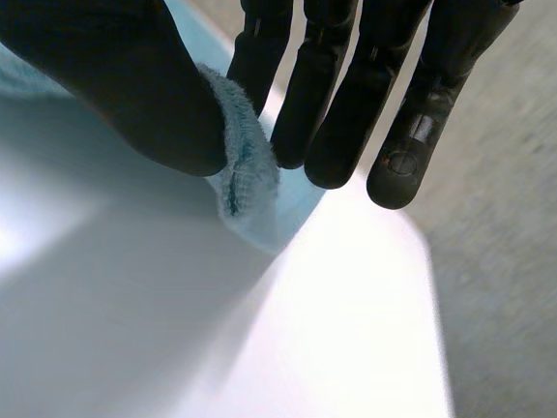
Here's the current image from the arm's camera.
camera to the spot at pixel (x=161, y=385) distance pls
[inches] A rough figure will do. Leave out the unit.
7

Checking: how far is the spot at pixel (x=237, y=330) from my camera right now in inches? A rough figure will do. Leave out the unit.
9

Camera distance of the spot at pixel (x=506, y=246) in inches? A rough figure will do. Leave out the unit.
25

